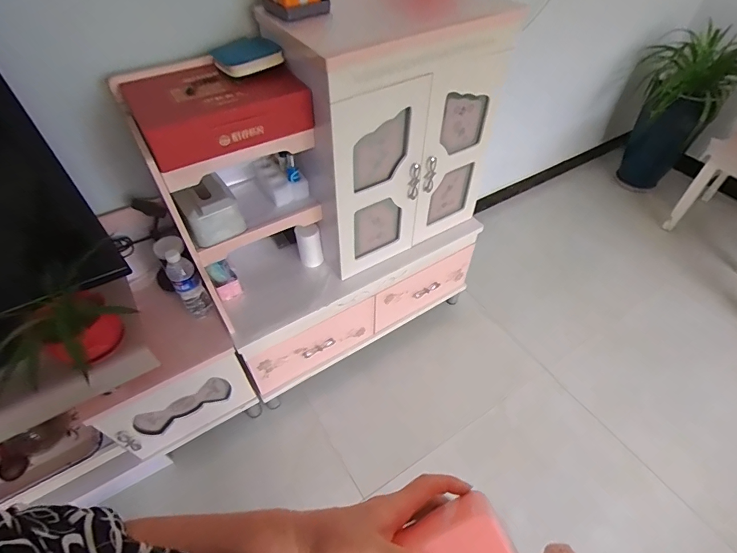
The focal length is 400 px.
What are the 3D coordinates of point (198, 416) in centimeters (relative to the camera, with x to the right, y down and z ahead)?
(-50.4, 41.4, 117.1)

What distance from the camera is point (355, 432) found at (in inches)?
57.90

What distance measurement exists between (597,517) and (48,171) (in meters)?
1.689

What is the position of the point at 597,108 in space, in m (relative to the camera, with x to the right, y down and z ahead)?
(1.213, -0.894, 2.099)

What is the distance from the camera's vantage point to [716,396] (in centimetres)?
158.5

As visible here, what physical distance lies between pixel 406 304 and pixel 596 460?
817 millimetres

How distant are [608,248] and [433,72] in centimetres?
154.2

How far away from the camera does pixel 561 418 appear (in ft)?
4.532

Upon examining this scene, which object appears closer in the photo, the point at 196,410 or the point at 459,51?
the point at 459,51

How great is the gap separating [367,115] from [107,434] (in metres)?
0.990

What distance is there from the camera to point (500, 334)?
5.307 ft

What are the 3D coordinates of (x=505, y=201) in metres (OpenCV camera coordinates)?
(0.748, -0.408, 2.153)

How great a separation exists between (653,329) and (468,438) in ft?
3.424

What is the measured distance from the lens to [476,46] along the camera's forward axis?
0.879 meters

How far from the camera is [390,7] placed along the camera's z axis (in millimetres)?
888

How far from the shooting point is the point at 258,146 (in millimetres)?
804

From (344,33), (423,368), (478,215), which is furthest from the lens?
(478,215)

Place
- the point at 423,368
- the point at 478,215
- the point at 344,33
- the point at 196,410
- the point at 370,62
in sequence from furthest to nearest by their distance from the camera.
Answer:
the point at 478,215
the point at 423,368
the point at 196,410
the point at 344,33
the point at 370,62

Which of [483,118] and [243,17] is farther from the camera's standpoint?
[483,118]

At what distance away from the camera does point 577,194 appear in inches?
84.54

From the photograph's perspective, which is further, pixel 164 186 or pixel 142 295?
pixel 142 295

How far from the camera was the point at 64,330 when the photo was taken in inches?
30.81

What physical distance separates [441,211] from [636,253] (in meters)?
1.284
